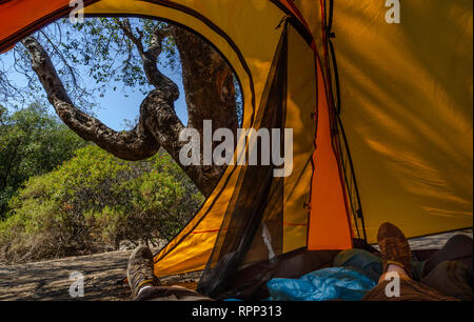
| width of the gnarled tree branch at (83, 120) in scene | 0.21 metres. |
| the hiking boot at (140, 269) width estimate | 0.12 metres. |
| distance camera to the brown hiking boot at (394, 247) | 1.42 metres. |
